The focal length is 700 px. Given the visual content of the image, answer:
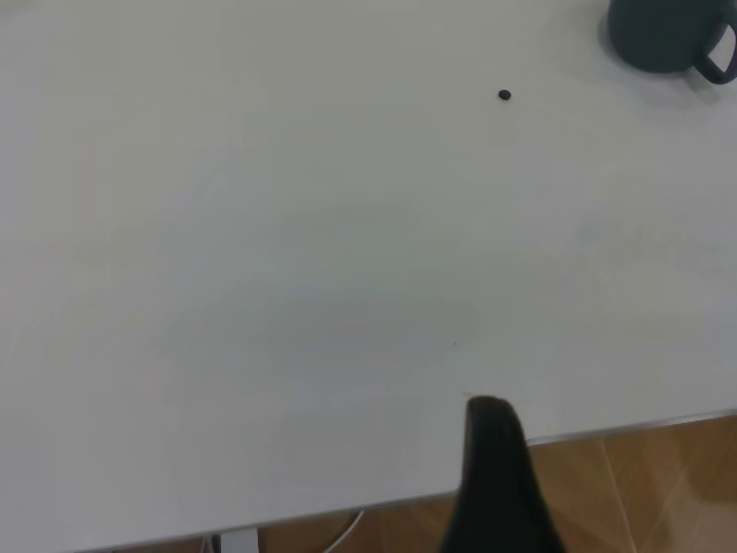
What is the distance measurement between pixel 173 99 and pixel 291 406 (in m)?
0.266

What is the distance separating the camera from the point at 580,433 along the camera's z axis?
1.415 ft

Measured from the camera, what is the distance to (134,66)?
0.566m

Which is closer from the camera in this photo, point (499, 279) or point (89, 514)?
point (89, 514)

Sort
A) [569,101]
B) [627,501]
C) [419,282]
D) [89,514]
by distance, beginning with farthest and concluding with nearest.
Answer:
[627,501] > [569,101] > [419,282] > [89,514]

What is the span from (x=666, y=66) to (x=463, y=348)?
275mm

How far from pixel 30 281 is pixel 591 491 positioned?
0.974 m

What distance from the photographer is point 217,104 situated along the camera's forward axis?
54.8cm

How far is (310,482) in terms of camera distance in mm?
422

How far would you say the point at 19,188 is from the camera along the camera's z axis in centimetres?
51.7

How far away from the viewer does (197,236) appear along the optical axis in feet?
1.629

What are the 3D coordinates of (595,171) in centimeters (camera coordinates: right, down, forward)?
(15.9, -8.3, 51.4)

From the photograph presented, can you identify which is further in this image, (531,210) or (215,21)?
(215,21)

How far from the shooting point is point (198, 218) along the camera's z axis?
50.3cm

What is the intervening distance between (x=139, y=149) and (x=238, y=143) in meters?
0.073

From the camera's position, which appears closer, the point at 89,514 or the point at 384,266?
the point at 89,514

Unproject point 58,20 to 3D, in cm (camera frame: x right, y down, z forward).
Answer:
(-26.4, -22.0, 59.0)

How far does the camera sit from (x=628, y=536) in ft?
3.821

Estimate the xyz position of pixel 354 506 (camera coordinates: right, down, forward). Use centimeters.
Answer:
(-1.3, 13.0, 41.5)

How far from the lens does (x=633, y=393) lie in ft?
1.449

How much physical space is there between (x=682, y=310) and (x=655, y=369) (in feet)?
0.154

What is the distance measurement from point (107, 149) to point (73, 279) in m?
0.109

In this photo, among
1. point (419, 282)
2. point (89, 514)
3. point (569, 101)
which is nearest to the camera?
point (89, 514)
